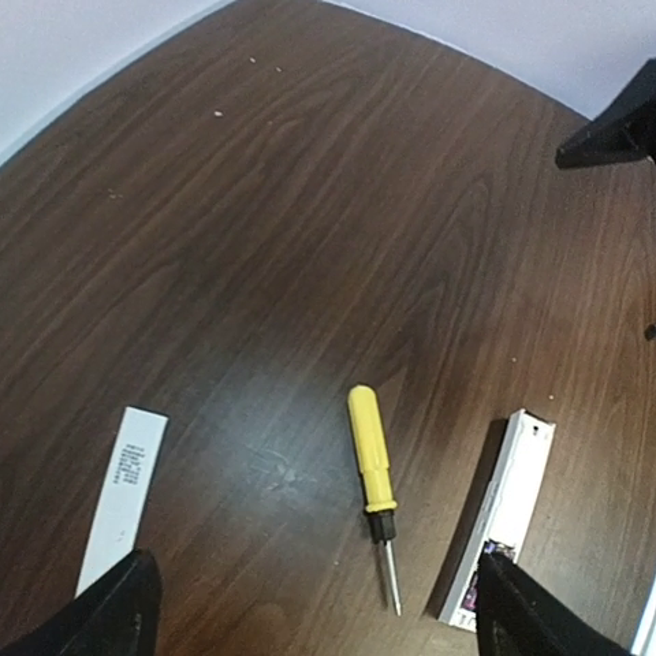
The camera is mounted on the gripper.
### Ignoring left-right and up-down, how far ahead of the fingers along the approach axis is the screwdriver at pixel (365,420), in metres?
The screwdriver at pixel (365,420): 0.177 m.

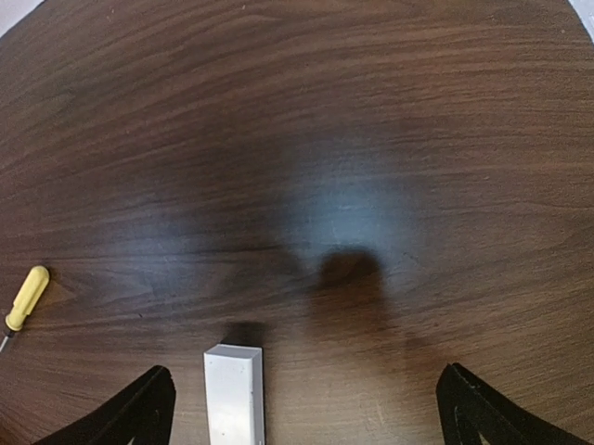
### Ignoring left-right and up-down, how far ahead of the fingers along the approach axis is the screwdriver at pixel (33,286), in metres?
The screwdriver at pixel (33,286): 0.095 m.

